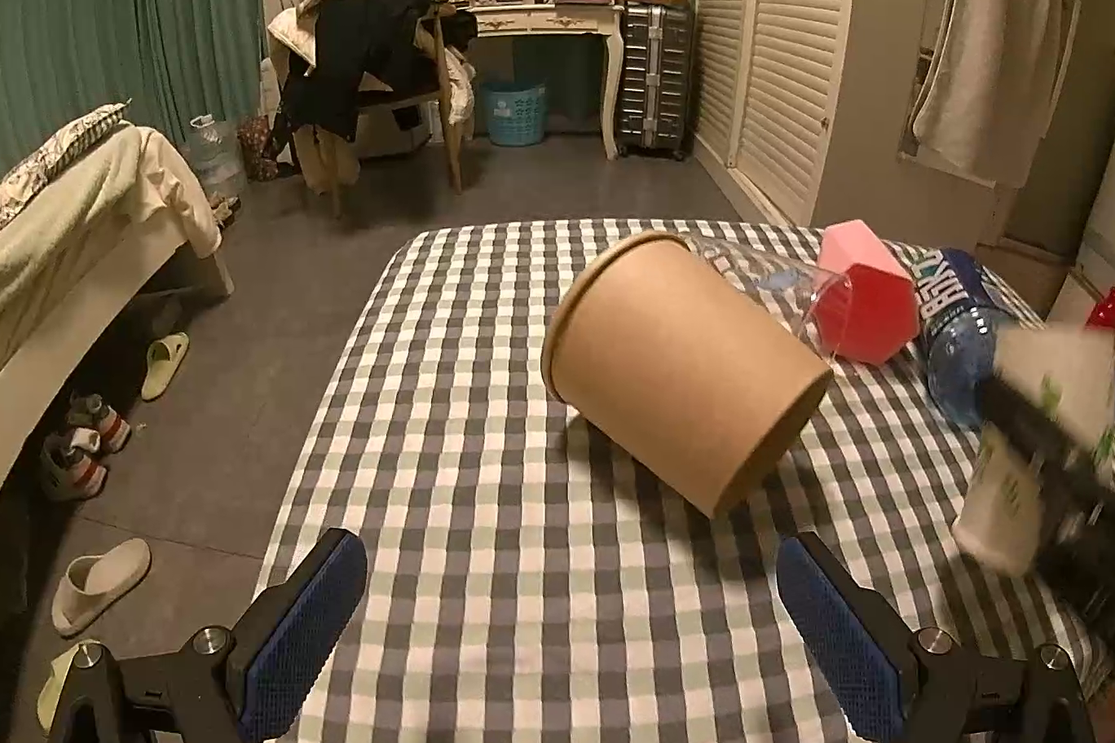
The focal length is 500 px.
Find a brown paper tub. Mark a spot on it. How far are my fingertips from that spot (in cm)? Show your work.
Where the fingertips would meet: pixel (569, 523), depth: about 13.1 cm
Brown paper tub: pixel (677, 366), depth: about 16.4 cm
Ahead = object depth - fingertip depth = 16.4 - 13.1 = 3.3 cm
Right of the fingertips: about 3.6 cm
Down from the fingertips: about -4.4 cm
Distance = sqrt(ahead^2 + right^2 + down^2) = sqrt(3.3^2 + 3.6^2 + (-4.4)^2) = 6.6 cm
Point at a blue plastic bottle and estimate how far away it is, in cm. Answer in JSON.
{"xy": [958, 310], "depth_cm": 21.5}
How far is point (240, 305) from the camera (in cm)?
123.5
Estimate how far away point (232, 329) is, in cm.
114.6
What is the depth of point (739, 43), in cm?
143.1
